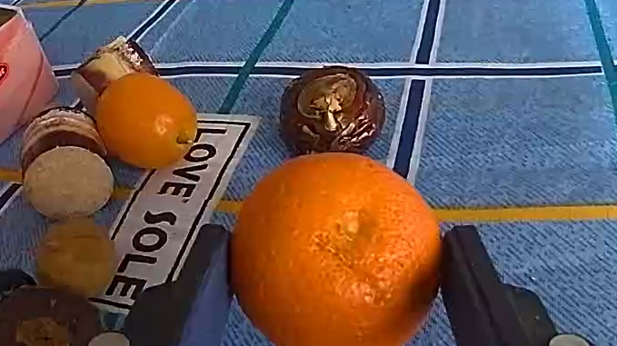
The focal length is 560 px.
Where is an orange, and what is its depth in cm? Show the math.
Pixel: (334, 242)
Edges: (231, 258), (440, 258)
Apparent size = 440 - 231 = 209 px
Real size ≈ 4.2 cm
Depth = focal length × real size / apparent size = 560 × 4.2 / 209 = 11.3 cm
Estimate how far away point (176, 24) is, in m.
0.297
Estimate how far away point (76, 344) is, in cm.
12.5
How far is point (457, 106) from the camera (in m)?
0.209
